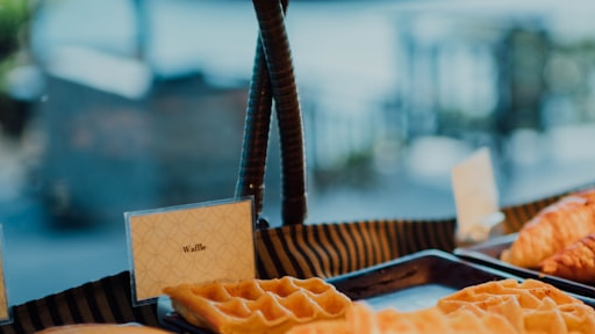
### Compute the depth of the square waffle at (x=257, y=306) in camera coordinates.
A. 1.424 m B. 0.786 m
B

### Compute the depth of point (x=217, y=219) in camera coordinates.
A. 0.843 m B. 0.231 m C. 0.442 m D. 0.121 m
A

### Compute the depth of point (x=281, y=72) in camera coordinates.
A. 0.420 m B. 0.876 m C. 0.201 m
B

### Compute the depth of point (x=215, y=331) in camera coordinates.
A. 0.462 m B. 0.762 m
B

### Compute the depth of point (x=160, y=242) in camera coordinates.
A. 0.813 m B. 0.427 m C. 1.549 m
A

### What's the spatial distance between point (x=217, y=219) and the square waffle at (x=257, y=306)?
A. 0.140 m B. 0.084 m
B

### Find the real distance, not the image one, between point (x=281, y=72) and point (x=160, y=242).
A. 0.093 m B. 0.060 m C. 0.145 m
C

